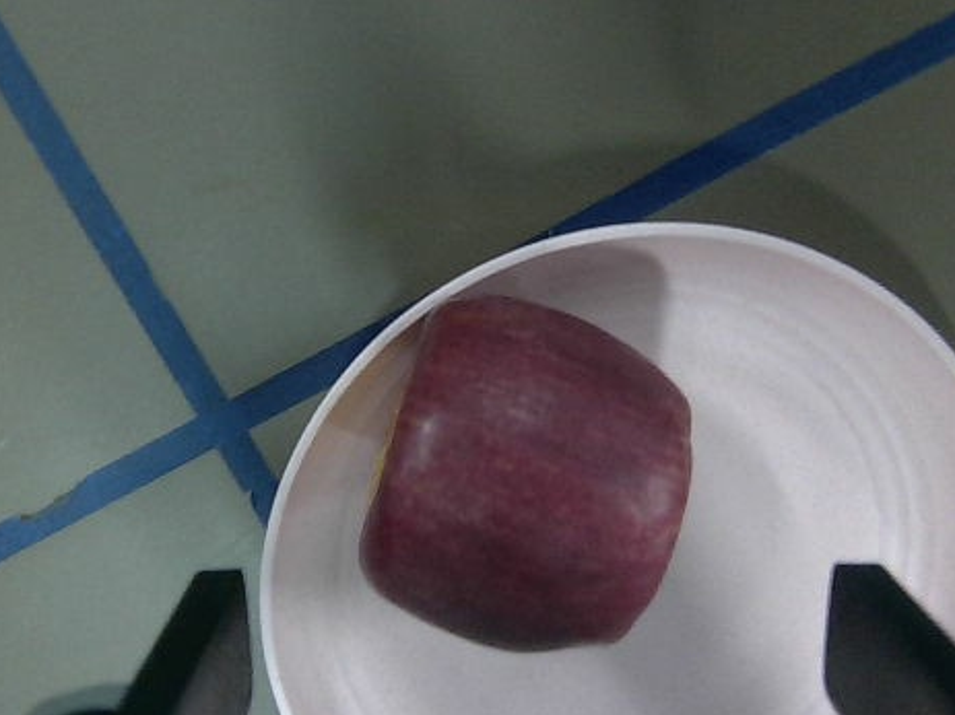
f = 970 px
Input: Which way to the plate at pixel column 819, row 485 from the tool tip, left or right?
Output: right
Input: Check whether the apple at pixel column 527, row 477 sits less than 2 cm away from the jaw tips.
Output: no
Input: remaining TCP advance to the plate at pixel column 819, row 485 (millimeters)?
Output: 106
